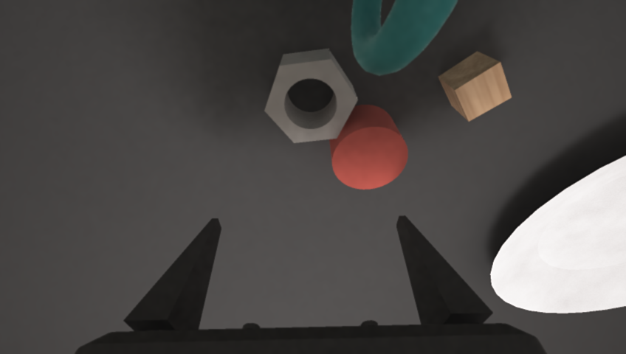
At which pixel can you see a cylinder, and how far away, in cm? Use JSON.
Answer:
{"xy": [368, 149], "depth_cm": 13.1}

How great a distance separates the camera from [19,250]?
8.69 inches

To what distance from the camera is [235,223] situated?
0.665ft

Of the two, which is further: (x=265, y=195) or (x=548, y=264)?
(x=548, y=264)

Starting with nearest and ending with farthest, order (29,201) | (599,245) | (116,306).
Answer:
(29,201)
(599,245)
(116,306)

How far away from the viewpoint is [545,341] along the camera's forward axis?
1.145ft

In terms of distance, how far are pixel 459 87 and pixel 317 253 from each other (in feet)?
0.539

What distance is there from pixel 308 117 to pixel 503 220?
0.175m

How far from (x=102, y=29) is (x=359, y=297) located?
0.945 ft

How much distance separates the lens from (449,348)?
0.065m

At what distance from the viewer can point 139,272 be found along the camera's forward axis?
0.242 meters

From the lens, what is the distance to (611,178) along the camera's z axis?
0.170m

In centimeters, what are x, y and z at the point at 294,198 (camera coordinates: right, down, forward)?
(-1.3, 1.6, 18.7)

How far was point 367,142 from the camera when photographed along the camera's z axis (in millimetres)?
129

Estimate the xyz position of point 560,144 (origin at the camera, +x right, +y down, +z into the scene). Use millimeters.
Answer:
(153, -20, 161)

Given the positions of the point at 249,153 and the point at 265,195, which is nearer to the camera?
the point at 249,153

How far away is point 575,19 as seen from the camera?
0.120 meters

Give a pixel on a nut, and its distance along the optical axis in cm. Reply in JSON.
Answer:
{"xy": [321, 119], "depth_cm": 13.7}

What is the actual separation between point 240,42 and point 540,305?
33.4 cm

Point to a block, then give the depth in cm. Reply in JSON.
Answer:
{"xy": [475, 85], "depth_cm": 11.8}
